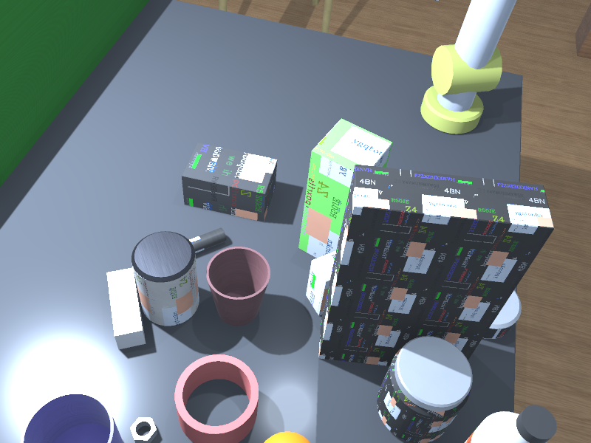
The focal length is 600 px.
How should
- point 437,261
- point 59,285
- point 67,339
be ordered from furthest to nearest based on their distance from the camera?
1. point 59,285
2. point 67,339
3. point 437,261

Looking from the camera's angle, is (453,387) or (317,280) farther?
(317,280)

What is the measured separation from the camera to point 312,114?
105.5cm

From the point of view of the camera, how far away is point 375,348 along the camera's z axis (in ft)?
2.385

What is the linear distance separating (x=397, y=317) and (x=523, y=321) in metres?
1.124

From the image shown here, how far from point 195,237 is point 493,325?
16.33 inches

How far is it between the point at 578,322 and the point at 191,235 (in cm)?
125.6

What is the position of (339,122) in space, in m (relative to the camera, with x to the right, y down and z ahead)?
(0.055, -0.123, 0.752)

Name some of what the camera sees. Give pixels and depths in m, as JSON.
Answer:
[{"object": "jar", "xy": [424, 389], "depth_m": 0.631}, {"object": "box", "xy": [335, 182], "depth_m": 0.731}, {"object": "nut", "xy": [140, 424], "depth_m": 0.683}]

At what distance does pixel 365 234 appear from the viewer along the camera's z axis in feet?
1.841

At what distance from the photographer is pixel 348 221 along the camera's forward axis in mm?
570

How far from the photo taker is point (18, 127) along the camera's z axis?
2.972 ft

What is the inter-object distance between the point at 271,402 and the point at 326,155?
302mm

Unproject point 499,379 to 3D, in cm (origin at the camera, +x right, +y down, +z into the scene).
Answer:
(25.8, 20.0, 76.1)

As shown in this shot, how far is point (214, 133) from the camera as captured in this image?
1.006m

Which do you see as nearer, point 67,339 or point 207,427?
point 207,427

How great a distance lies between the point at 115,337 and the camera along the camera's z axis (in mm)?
723

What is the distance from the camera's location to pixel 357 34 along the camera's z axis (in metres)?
2.472
